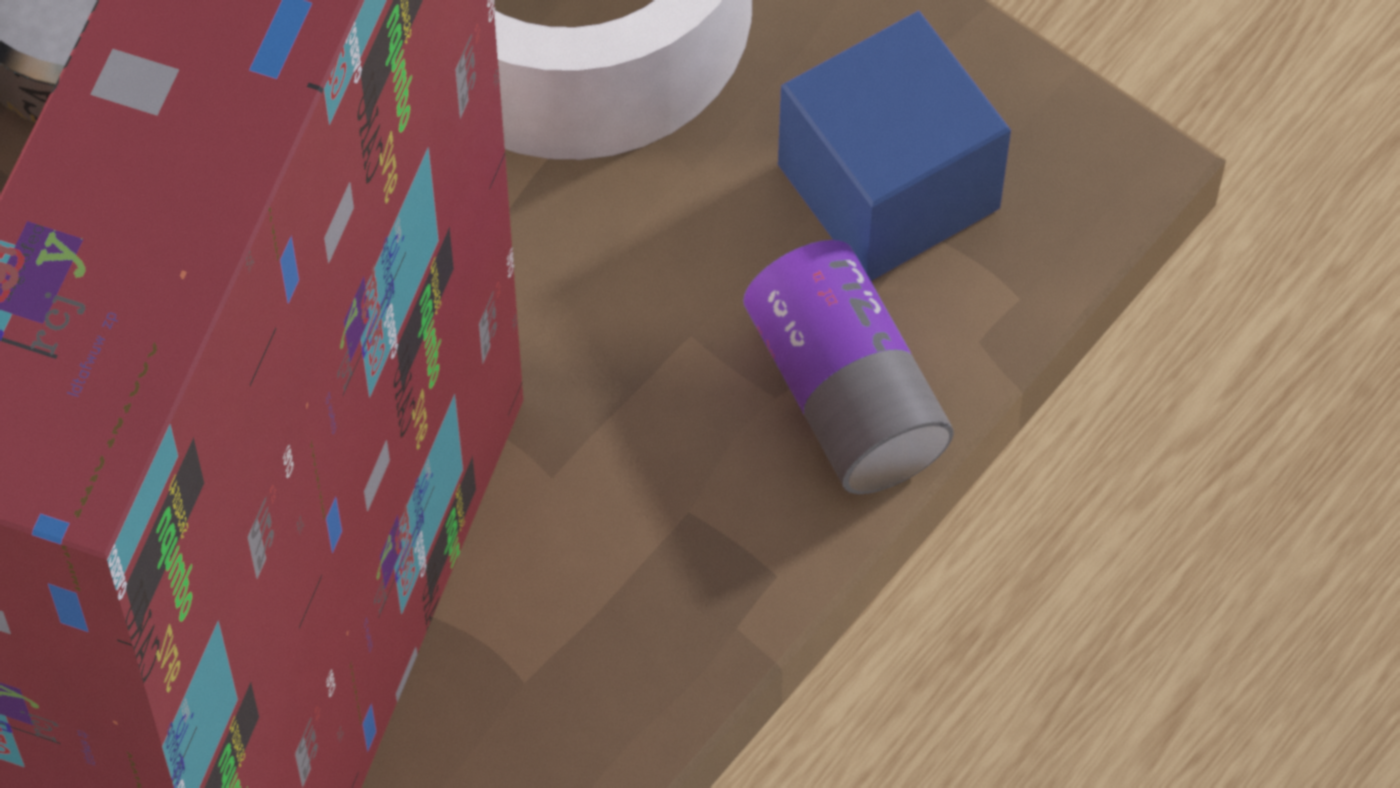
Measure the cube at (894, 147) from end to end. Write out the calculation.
Physical span ≈ 6.1 cm
Endpoints: (841, 52), (945, 238)
Apparent span = √((945 − 841)² + (238 − 52)²) = 213 px
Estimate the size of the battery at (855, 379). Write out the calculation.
Physical span ≈ 6.8 cm
Endpoints: (786, 255), (909, 477)
Apparent span = √((909 − 786)² + (477 − 255)²) = 254 px
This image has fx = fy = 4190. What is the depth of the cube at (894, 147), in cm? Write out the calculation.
Distance = focal length × physical span ÷ apparent span = 4190 × 6.1 ÷ 213 = 120.0 cm
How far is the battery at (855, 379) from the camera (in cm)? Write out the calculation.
Distance = focal length × physical span ÷ apparent span = 4190 × 6.8 ÷ 254 = 112.2 cm
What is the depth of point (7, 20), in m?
1.150
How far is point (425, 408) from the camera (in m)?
1.019
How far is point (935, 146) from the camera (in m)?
1.121
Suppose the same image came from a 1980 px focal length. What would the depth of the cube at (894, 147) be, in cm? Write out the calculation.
Distance = focal length × physical span ÷ apparent span = 1980 × 6.1 ÷ 213 = 56.7 cm
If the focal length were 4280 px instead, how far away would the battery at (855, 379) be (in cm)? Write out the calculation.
Distance = focal length × physical span ÷ apparent span = 4280 × 6.8 ÷ 254 = 114.6 cm
